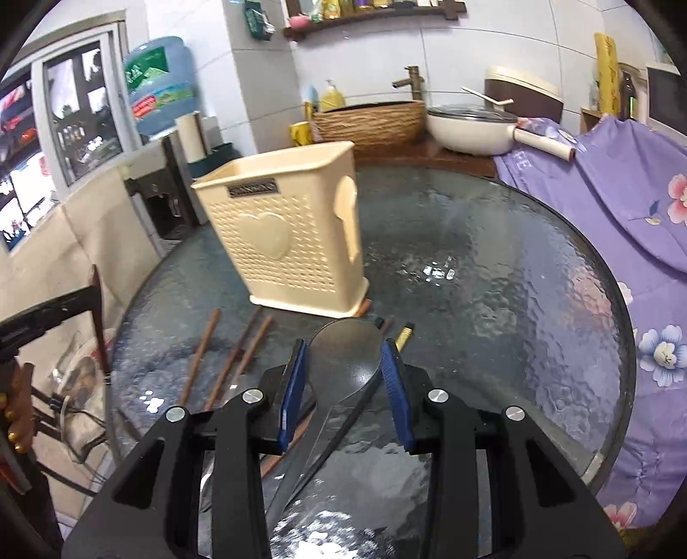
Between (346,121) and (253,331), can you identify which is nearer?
(253,331)

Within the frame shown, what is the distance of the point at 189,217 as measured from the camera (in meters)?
0.82

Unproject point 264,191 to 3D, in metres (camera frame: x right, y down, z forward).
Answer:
(-0.060, -0.065, 0.188)

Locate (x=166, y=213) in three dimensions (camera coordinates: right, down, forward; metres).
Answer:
(-0.743, -0.266, 0.906)

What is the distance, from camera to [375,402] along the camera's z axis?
19.2 centimetres

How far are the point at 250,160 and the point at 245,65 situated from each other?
831 millimetres

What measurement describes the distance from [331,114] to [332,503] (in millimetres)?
844

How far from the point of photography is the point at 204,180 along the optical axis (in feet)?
0.71

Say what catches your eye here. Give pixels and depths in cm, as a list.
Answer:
- grey spoon (346, 357): 12.1 cm
- cream holder (296, 241): 21.6 cm
- desk (494, 301): 24.5 cm

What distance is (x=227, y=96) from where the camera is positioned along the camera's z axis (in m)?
0.74

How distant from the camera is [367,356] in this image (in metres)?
0.12

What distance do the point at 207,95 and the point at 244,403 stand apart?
1.13m

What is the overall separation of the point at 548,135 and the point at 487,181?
0.867 ft

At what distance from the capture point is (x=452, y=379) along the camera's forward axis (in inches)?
7.59

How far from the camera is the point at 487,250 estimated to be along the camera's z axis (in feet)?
1.02

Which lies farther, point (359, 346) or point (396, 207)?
point (396, 207)

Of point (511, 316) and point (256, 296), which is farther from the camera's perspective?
point (256, 296)

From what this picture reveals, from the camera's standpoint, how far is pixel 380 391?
19.8 centimetres
